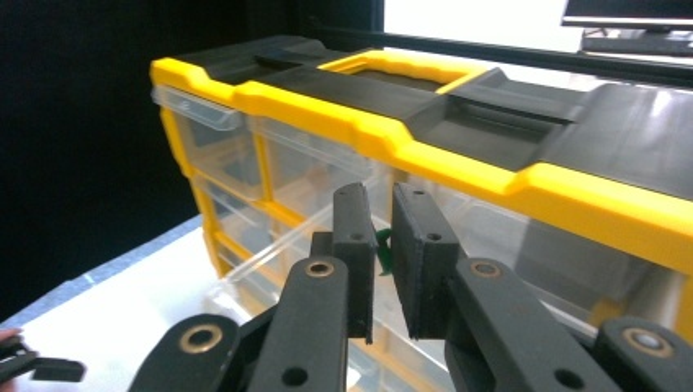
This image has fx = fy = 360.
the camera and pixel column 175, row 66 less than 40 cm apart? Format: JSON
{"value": true}
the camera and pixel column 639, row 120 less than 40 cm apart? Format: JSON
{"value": true}
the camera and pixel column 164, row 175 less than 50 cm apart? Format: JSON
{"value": false}
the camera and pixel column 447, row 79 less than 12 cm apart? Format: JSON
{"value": false}
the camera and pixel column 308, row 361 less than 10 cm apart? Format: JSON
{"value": true}
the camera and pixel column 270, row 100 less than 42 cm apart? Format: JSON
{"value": true}
